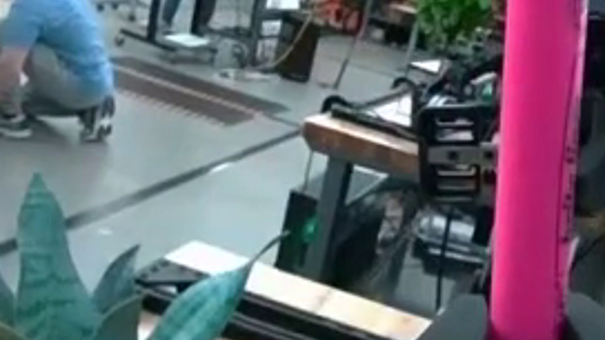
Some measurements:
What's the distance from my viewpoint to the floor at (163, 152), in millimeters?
4091
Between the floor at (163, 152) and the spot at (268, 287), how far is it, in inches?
130.7
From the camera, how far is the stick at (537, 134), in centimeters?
8.5
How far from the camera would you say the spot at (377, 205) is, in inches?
91.8
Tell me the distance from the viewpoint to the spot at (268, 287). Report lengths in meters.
0.848
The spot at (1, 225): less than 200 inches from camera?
Yes.
